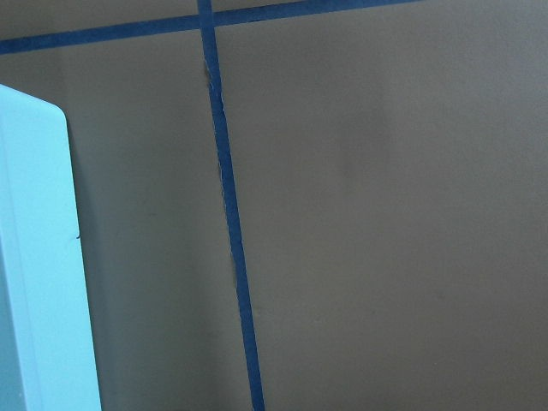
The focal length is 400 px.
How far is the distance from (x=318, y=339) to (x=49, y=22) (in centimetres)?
32.0

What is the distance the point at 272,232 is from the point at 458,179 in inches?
5.95

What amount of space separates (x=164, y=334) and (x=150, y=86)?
19.7cm

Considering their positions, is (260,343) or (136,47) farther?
(260,343)

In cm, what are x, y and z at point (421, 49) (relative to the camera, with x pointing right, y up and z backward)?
(11.0, 11.6, -29.6)

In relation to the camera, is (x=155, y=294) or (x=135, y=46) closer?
(x=135, y=46)

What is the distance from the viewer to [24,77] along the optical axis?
296 mm

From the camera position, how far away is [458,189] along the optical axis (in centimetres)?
31.0

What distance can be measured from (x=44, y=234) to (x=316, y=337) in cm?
21.6

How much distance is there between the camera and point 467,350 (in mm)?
328

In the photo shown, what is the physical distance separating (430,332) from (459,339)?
0.083ft

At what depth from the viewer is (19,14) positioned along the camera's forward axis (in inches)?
11.41

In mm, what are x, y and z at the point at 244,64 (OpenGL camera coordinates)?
(-23, 105, -296)

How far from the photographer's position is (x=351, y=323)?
324 mm

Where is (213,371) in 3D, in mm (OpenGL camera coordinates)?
(-51, -139, -329)

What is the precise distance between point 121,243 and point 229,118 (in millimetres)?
131

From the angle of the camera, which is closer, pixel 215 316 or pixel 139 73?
pixel 139 73

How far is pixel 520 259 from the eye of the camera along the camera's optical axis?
31.8 centimetres

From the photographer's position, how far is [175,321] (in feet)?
1.06

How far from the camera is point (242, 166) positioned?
30.7 centimetres

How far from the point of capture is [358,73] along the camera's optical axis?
11.72 inches
